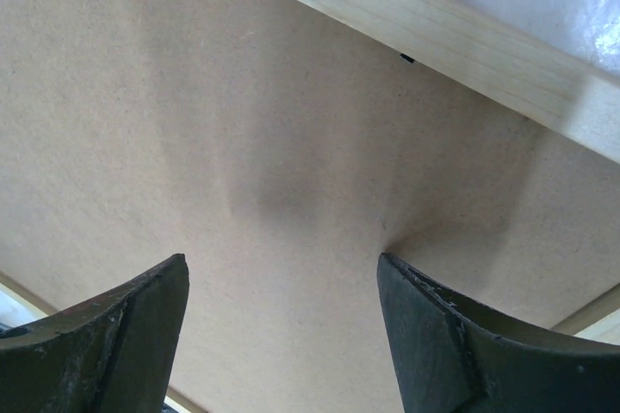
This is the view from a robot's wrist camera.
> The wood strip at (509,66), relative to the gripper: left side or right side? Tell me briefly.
My answer: right.
